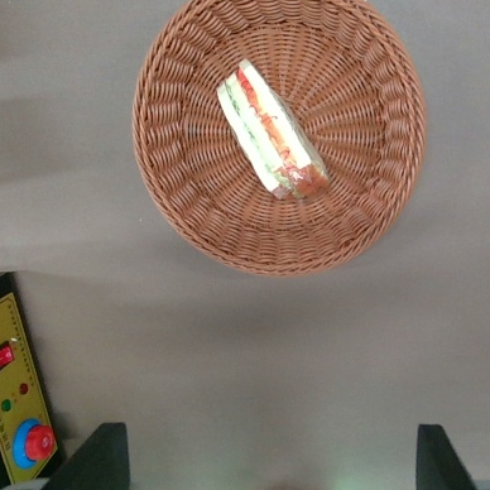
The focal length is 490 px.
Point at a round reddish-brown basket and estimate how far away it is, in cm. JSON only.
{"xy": [196, 206], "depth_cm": 54.1}
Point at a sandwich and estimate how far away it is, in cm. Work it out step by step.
Position in the image: (272, 131)
Edge pixels: (244, 149), (292, 119)
Size in pixels = √((292 - 244)² + (149 - 119)²) = 57 px
Physical size ≈ 5.1 cm
Distance = focal length · physical size / size in pixels = 490 · 5.1 / 57 = 43.8 cm
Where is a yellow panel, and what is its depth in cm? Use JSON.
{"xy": [6, 382], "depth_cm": 56.9}
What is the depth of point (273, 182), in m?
0.427
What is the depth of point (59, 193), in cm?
56.4
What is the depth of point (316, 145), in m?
0.524
